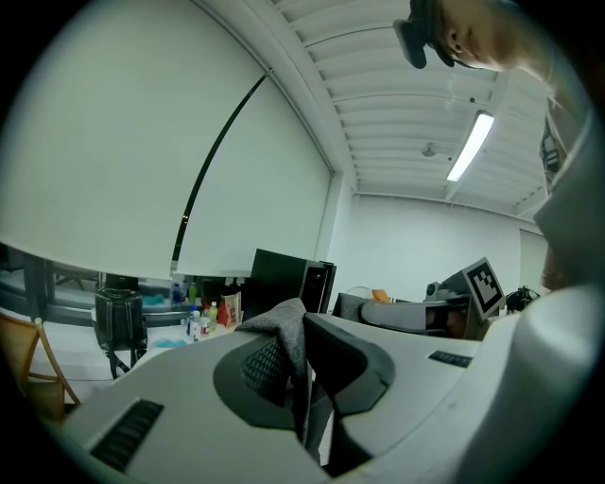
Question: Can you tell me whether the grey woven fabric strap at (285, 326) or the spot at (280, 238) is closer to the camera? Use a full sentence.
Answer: Of the grey woven fabric strap at (285, 326) and the spot at (280, 238), the lower depth value goes to the grey woven fabric strap at (285, 326).

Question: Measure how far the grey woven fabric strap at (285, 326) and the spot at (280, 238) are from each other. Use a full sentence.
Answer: The segment joining the grey woven fabric strap at (285, 326) and the spot at (280, 238) has a length of 1.34 m.

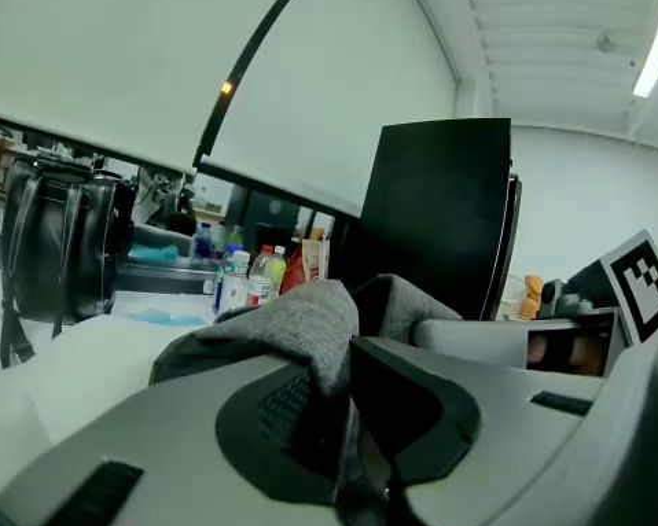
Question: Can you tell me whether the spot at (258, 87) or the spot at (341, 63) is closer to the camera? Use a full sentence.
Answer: Of the spot at (258, 87) and the spot at (341, 63), the lower depth value goes to the spot at (258, 87).

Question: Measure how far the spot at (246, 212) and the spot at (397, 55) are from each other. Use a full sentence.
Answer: The segment joining the spot at (246, 212) and the spot at (397, 55) has a length of 1.23 m.

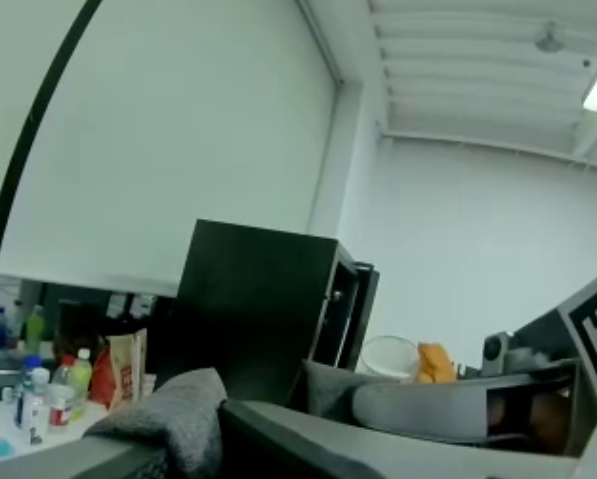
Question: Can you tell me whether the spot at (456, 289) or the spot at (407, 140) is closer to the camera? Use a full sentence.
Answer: Of the spot at (456, 289) and the spot at (407, 140), the lower depth value goes to the spot at (456, 289).

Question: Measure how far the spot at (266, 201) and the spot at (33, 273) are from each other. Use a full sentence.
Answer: The segment joining the spot at (266, 201) and the spot at (33, 273) has a length of 1.10 m.

